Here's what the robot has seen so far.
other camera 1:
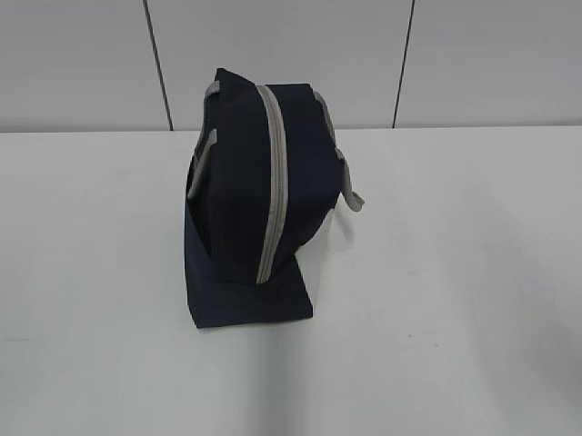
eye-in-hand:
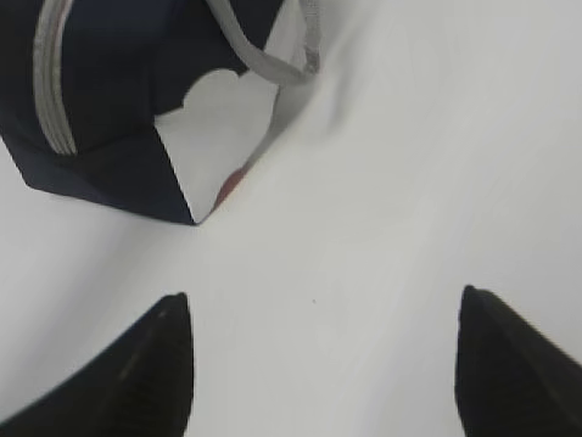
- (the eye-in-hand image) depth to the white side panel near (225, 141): 428 mm.
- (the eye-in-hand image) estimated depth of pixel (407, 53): 520 mm.
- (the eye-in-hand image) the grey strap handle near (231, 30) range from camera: 340 mm.
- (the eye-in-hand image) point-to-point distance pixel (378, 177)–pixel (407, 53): 136 mm.
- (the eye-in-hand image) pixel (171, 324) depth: 105 mm.
